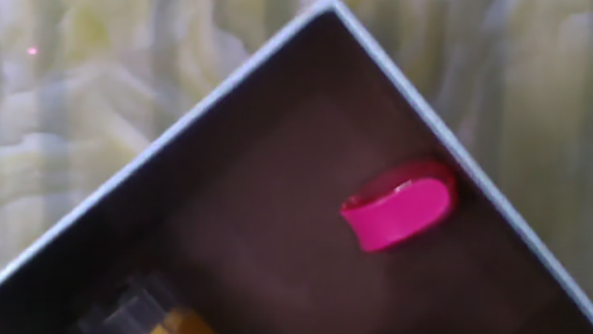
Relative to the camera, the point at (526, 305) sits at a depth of 0.283m.
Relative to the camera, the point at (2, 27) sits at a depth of 0.268m.
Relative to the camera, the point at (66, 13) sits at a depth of 0.268m.
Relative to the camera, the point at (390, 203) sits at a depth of 0.241m.
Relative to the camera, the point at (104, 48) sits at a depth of 0.269m.
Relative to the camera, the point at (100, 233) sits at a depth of 0.277m.
